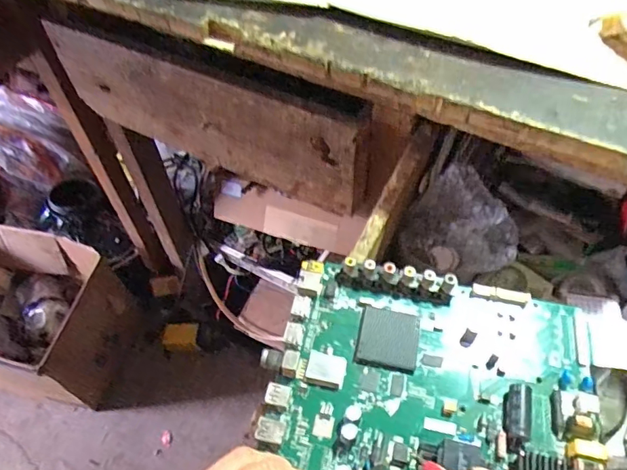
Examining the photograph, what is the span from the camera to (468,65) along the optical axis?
357 mm

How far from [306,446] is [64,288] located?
936 mm

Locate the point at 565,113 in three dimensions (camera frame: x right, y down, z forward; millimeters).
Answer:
(167, -81, 320)

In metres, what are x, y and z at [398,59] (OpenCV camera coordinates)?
(0.064, -0.131, 0.362)

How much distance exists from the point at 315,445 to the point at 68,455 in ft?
2.960

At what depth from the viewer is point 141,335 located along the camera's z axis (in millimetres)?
1090

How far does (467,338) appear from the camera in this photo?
326 mm

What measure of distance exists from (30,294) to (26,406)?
0.779 ft

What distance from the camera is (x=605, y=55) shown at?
1.159 feet

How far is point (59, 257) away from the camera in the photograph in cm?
105.0

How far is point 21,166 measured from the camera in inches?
49.65

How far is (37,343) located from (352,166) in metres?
0.861

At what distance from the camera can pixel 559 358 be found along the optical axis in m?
0.316

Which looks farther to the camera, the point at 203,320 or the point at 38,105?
the point at 38,105

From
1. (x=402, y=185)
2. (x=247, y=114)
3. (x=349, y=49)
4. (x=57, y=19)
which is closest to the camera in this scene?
(x=349, y=49)

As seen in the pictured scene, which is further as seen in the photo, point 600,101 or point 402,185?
point 402,185

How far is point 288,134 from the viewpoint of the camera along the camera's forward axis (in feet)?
1.565

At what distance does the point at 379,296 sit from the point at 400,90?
149 millimetres

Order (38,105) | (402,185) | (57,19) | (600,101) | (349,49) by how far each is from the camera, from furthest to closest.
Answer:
1. (38,105)
2. (57,19)
3. (402,185)
4. (349,49)
5. (600,101)

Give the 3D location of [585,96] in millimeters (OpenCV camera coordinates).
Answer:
(186, -95, 330)

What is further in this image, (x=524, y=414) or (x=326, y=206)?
(x=326, y=206)

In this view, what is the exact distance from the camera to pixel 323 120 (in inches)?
17.44

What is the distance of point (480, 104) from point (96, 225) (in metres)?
1.121
